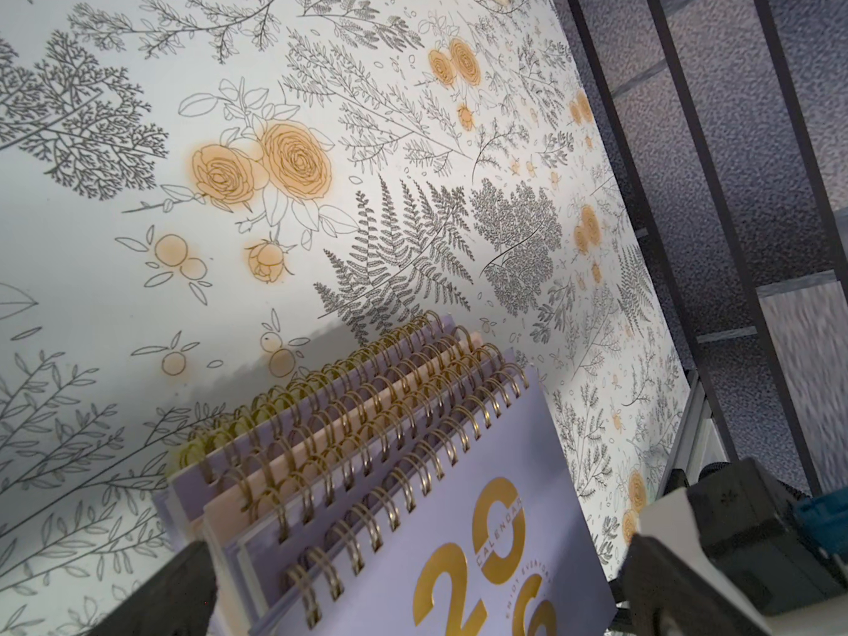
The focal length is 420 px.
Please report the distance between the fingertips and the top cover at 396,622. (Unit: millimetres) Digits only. 48
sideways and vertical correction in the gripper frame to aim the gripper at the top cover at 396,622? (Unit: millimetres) 6 to the left, then 46 down
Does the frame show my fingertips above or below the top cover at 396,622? above
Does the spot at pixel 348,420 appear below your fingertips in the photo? no
